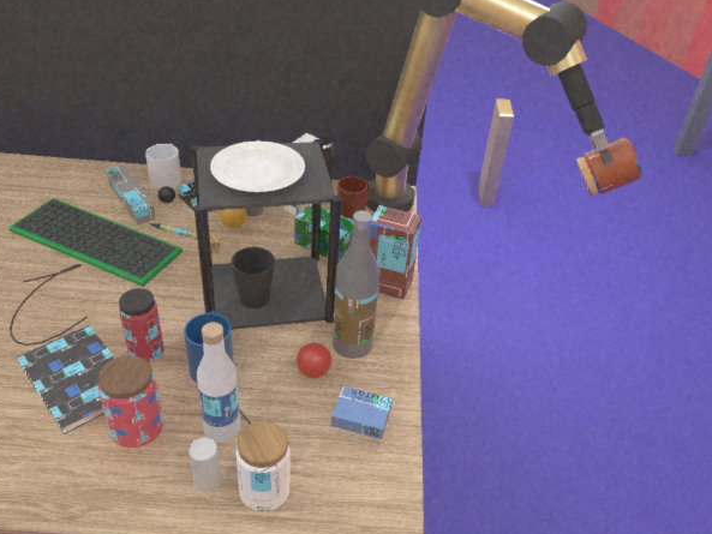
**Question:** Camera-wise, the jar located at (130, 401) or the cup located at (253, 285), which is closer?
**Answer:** Going with the jar.

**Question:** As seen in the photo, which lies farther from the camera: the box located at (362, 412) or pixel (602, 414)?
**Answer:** Looks like pixel (602, 414).

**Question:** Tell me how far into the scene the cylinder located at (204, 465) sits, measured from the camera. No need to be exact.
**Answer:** I'd say 1.0 m.

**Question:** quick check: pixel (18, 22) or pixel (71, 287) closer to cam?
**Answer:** Pretty sure it's pixel (71, 287).

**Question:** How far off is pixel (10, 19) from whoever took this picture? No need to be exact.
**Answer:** Somewhere near 1.7 m.

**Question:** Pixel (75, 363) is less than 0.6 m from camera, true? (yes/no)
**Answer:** No

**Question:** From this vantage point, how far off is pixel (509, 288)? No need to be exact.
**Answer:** It's about 2.4 m away.

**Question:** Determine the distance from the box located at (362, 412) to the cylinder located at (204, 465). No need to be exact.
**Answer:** They're about 0.3 m apart.

